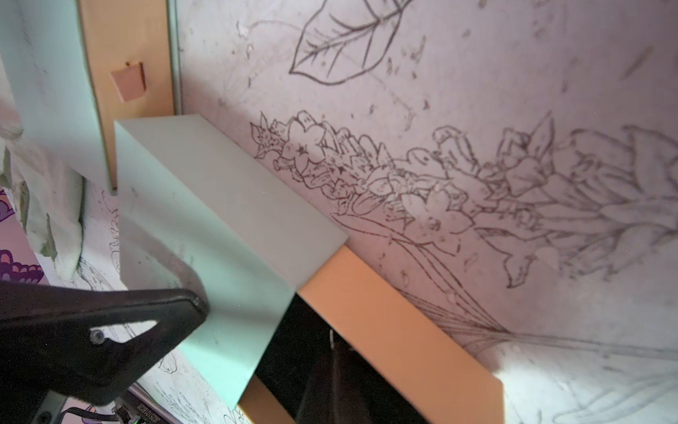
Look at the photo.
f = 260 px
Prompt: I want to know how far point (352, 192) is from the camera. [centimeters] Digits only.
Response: 9.8

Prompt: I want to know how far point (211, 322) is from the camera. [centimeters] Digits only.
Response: 10.7

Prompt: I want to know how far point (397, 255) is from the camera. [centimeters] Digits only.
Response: 9.8

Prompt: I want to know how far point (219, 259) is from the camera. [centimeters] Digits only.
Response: 9.0

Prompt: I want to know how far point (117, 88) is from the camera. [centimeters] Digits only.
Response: 9.8

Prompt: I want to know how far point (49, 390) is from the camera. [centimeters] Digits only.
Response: 10.9

